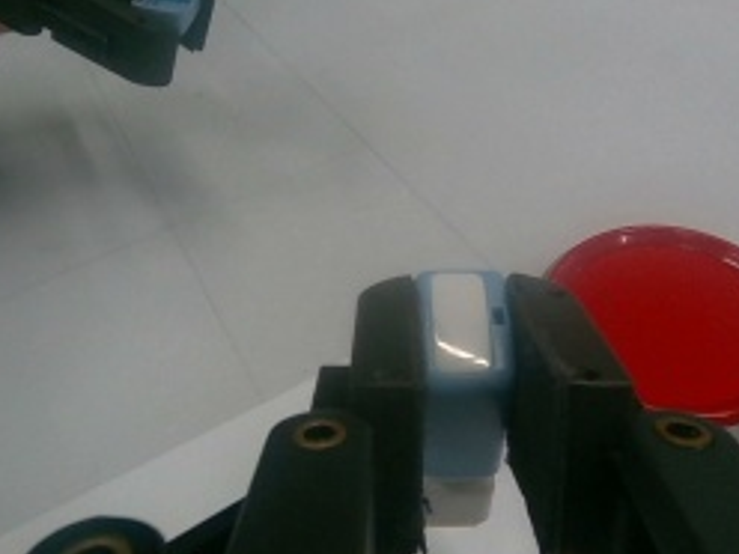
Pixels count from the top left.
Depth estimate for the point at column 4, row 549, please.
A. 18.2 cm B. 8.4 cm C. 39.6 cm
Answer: A
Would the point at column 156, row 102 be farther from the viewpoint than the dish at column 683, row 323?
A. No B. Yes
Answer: B
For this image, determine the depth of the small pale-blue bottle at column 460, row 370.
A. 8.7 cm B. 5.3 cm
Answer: A
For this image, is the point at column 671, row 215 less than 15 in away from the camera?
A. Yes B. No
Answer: A
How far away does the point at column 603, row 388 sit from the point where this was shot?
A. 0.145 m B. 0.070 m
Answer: B
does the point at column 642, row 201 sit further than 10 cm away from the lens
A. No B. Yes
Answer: B
